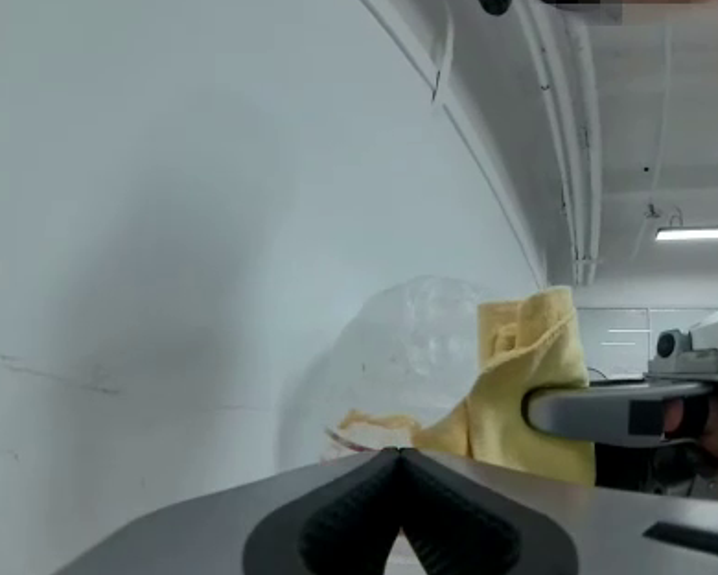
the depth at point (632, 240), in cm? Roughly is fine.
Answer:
249 cm
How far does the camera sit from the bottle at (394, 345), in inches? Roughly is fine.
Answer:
10 in
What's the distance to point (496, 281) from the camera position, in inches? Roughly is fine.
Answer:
44 in
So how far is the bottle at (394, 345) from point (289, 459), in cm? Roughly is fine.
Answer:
25 cm
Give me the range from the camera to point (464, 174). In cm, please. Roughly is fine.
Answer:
91 cm
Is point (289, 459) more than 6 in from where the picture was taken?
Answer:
yep
